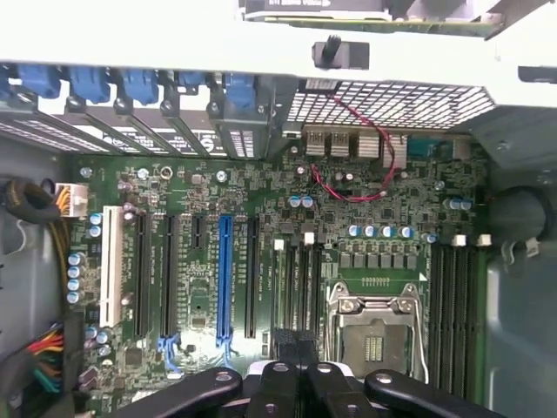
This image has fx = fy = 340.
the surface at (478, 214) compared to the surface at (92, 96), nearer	the surface at (92, 96)
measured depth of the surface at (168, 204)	10.2 in
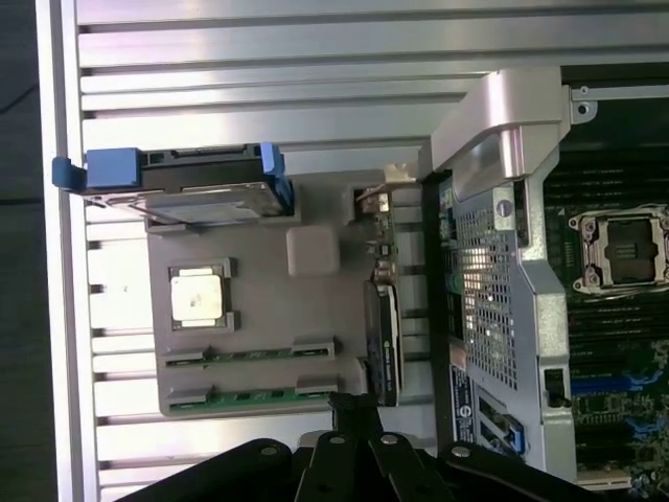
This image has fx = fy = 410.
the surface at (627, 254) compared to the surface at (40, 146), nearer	the surface at (627, 254)
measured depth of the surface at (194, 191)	8.9 in
